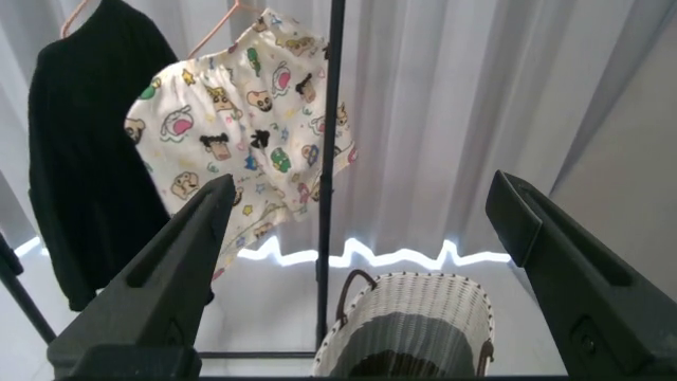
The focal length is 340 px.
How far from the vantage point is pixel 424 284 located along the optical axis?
909 millimetres

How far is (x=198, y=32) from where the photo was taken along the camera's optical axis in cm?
96.2

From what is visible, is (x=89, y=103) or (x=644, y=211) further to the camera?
(x=644, y=211)

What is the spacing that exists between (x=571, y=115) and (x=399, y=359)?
0.999 metres

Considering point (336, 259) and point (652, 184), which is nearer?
point (652, 184)

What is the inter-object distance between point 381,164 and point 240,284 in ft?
2.384

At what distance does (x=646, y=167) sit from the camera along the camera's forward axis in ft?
3.414

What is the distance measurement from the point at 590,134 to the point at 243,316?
4.691ft

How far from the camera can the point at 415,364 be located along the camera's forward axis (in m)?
1.014

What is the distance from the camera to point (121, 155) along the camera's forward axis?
599mm

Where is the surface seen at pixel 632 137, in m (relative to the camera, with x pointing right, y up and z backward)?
(0.955, 0.170, -1.086)

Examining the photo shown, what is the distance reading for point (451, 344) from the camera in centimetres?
95.4

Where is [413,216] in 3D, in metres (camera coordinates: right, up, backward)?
(0.302, -0.106, -1.356)

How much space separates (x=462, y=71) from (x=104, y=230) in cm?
100.8

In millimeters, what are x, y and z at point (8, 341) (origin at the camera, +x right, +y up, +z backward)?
(-1062, -492, -1081)

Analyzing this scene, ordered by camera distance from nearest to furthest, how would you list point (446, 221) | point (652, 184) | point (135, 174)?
point (135, 174) < point (652, 184) < point (446, 221)

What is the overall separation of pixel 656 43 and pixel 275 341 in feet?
5.081

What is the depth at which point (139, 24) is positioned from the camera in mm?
570

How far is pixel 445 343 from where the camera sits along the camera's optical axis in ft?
3.165

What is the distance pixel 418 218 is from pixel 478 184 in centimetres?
26.2

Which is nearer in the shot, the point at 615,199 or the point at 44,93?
the point at 44,93

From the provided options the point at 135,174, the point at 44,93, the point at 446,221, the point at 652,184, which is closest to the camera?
the point at 44,93

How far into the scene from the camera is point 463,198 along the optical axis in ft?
4.348
